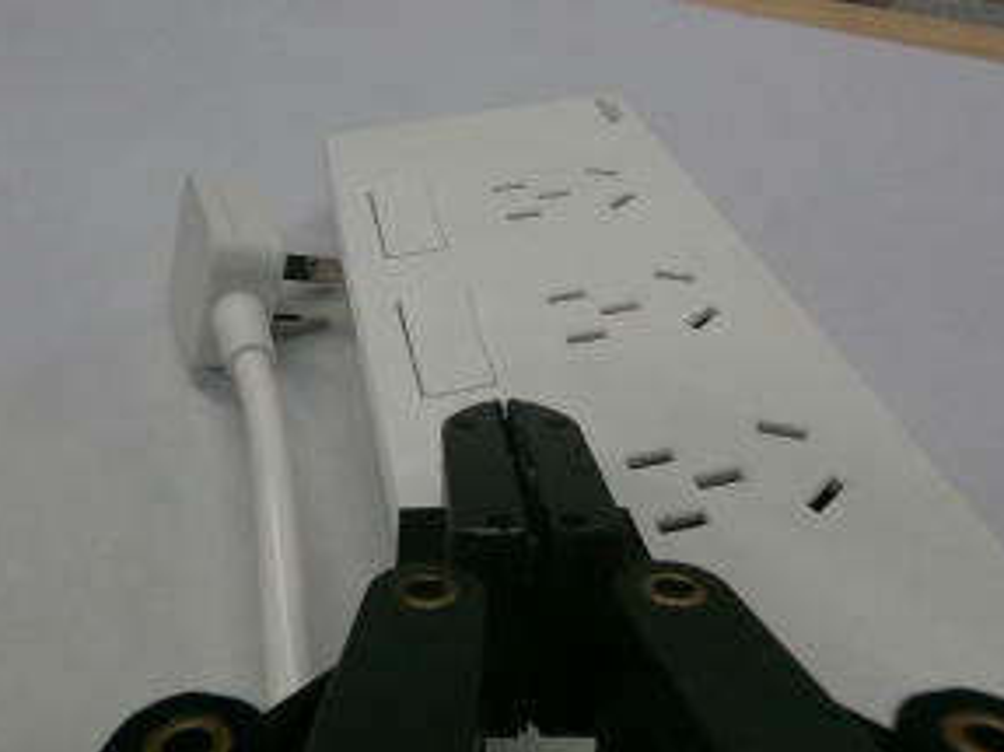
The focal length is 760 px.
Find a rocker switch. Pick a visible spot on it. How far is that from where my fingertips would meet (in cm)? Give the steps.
Where the fingertips would meet: at (499, 463), depth ≈ 11.2 cm
Rocker switch: at (446, 344), depth ≈ 14.4 cm
Ahead = object depth − fingertip depth = 14.4 − 11.2 = 3.2 cm
Right of the fingertips ≈ -0.8 cm
Down from the fingertips ≈ -2.1 cm
Total distance = √(ahead² + right² + down²) = √(3.2² + (-0.8)² + (-2.1)²) = 3.9 cm
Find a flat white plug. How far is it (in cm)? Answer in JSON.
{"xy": [218, 267], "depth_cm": 15.6}
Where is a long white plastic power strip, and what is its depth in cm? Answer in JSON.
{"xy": [610, 330], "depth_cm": 14.5}
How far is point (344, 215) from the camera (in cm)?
17.8
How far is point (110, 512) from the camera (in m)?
0.152
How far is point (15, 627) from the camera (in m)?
0.135
